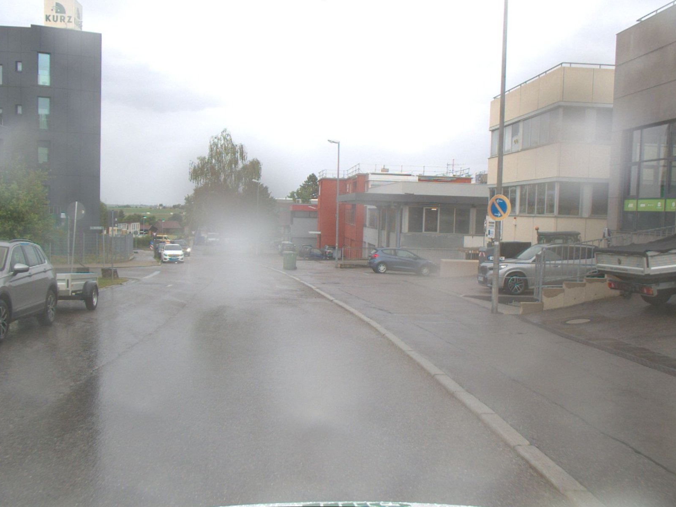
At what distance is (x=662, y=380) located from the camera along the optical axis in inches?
315

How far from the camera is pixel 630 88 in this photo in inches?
989

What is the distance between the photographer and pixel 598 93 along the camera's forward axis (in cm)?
3138

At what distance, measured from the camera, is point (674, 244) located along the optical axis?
13585 millimetres

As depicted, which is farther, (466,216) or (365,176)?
(365,176)

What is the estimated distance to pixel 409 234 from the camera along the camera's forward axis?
175 feet

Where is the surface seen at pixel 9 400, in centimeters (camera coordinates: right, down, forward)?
(-335, 143, 687)

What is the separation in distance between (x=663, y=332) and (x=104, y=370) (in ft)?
29.8

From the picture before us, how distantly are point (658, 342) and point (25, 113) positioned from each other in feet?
221

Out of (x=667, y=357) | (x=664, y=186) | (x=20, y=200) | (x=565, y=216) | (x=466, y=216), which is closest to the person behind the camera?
(x=667, y=357)

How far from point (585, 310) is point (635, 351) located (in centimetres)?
477

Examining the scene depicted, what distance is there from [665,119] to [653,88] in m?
1.34

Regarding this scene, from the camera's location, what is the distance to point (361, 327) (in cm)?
1328

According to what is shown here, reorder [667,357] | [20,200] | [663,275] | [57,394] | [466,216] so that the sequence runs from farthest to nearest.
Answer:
[466,216] → [20,200] → [663,275] → [667,357] → [57,394]

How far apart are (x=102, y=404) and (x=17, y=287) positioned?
5.87 m

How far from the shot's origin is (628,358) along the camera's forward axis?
973 cm

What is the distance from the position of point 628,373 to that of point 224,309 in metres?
10.6

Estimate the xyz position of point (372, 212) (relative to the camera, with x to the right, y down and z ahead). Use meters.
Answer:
(3.55, -3.97, 69.61)

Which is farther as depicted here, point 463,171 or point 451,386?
point 463,171

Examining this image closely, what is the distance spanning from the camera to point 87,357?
9446mm

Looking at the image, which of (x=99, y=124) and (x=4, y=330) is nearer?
(x=4, y=330)

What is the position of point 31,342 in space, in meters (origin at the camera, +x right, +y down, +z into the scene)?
(-4.98, 1.37, 10.96)

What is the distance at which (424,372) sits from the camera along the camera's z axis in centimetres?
871
